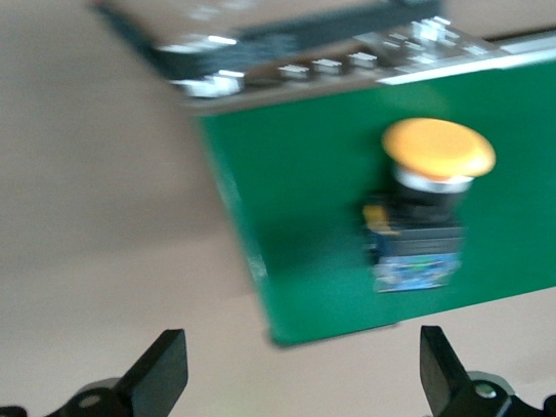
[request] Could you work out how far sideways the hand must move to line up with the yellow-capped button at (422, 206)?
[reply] 0.052 metres to the right
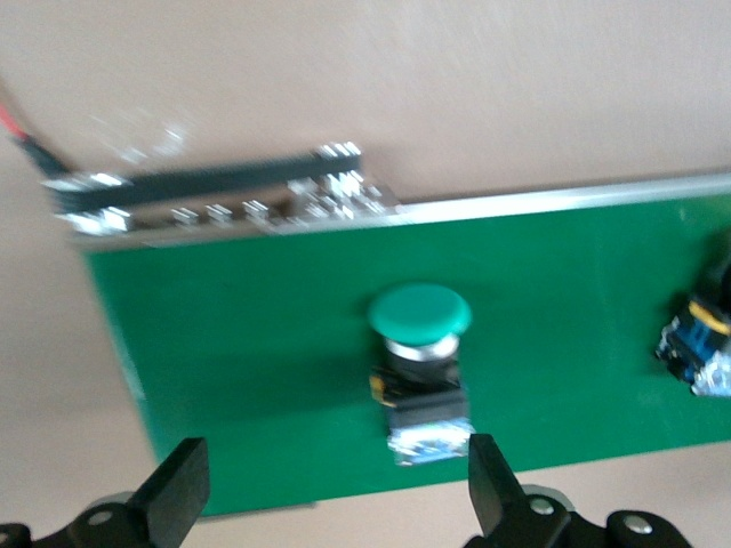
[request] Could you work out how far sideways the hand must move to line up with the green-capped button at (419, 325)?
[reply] 0.031 metres to the right
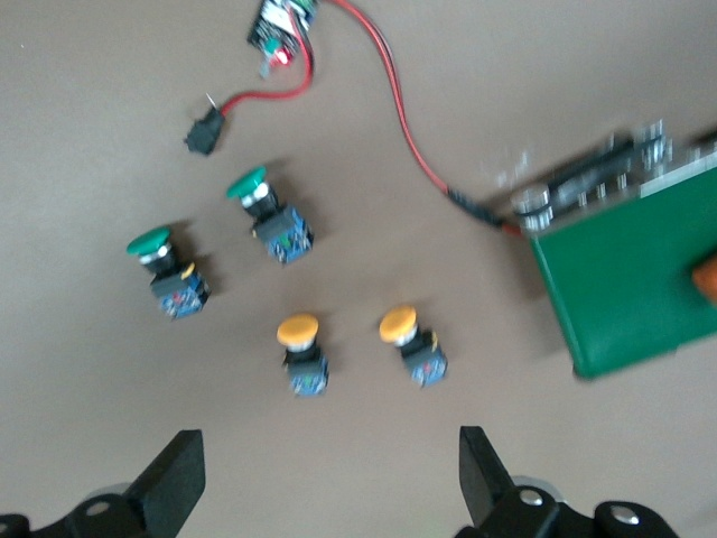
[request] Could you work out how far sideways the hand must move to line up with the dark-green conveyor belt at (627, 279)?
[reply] 0.215 metres to the right
